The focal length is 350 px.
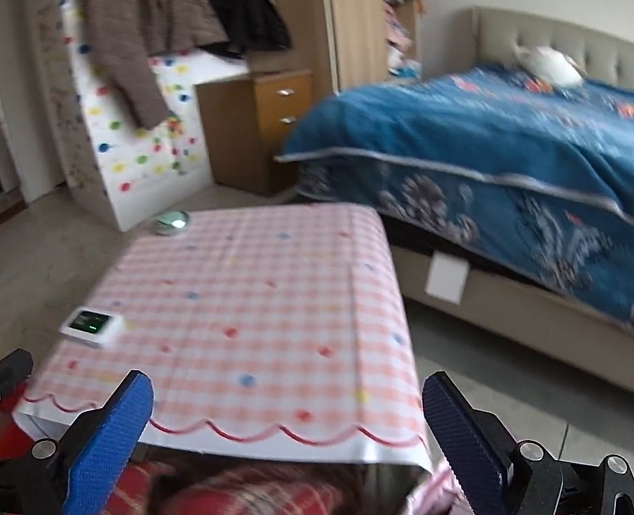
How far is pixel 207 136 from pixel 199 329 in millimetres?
1613

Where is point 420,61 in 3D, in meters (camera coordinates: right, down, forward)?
(0.807, -1.483, 2.300)

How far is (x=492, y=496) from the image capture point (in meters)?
0.063

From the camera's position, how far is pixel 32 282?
127.7cm

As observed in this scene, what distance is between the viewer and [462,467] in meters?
0.080

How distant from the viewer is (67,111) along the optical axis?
4.364ft

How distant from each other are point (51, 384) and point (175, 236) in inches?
13.81

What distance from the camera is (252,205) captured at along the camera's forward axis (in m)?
1.665

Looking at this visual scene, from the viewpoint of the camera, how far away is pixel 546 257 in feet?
1.834

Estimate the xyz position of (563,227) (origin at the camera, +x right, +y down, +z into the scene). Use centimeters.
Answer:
(43.7, -6.0, 51.3)

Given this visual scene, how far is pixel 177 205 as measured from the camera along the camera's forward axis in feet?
5.764

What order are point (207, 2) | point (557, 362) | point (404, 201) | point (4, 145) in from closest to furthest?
point (404, 201)
point (557, 362)
point (207, 2)
point (4, 145)

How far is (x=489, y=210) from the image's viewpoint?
595 mm

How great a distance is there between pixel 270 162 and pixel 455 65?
166.8 cm

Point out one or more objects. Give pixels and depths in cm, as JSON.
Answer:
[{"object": "table", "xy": [260, 326], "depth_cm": 40.9}]

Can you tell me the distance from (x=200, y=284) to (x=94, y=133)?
51.20 inches

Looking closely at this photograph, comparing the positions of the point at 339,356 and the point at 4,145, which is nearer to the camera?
the point at 339,356

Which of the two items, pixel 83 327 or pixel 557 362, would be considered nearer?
pixel 83 327
